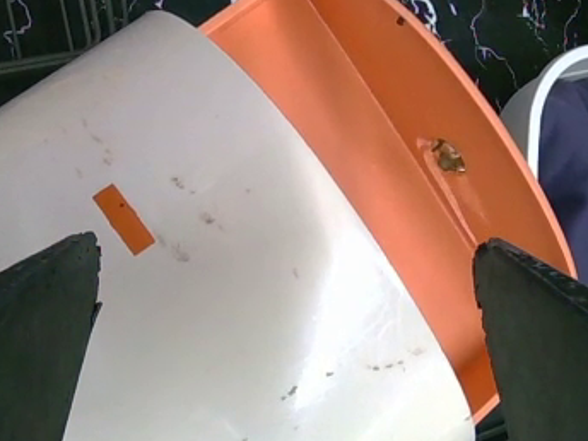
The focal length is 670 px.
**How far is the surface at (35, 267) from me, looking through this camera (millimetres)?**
121 mm.

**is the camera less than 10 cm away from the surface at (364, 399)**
Nope.

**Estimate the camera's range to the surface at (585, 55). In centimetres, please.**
43.9 cm.

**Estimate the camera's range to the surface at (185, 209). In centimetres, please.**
19.1 cm.

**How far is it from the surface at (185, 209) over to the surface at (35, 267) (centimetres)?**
7.3 cm.

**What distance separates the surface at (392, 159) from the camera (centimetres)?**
28.4 cm.

